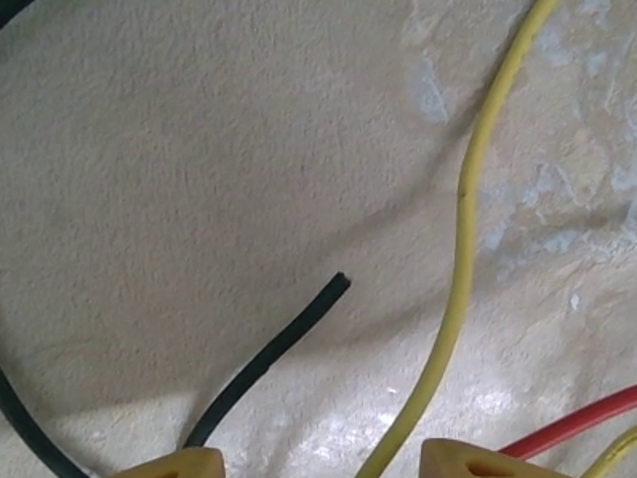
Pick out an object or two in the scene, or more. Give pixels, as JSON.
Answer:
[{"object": "yellow cable", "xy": [463, 262]}]

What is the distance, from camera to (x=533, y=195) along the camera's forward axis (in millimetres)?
117

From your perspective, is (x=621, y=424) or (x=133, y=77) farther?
(x=621, y=424)

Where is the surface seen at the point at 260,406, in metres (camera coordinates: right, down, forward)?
(-0.011, 0.031, 0.115)

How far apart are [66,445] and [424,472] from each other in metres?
0.063

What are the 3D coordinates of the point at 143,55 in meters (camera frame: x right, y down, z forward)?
(-0.028, -0.029, 0.098)

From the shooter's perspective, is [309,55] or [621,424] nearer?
[309,55]

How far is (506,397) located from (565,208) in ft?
0.128

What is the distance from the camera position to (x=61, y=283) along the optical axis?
0.337 feet

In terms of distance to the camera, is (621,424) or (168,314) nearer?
(168,314)

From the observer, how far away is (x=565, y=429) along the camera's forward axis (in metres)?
0.126

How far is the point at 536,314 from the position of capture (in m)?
0.122

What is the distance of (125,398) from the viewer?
10.9cm

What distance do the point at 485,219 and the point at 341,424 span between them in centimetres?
4.7

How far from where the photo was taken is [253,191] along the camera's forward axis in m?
0.106

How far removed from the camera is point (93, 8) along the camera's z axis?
9.5cm

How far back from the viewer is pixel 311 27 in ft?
0.335
